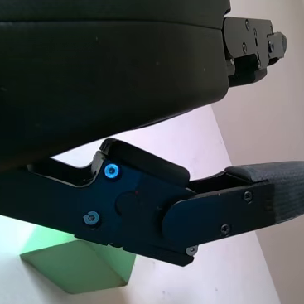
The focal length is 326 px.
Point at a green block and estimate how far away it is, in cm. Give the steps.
Location: (77, 262)
Edge pixels: (23, 251), (129, 280)
Apparent span = √((129 - 23)² + (280 - 251)²) = 110 px
True span ≈ 5.9 cm
Depth = focal length · true span / apparent span = 326 · 5.9 / 110 = 17.5 cm
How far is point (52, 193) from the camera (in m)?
0.08
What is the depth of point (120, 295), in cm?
24.2
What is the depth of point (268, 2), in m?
0.52
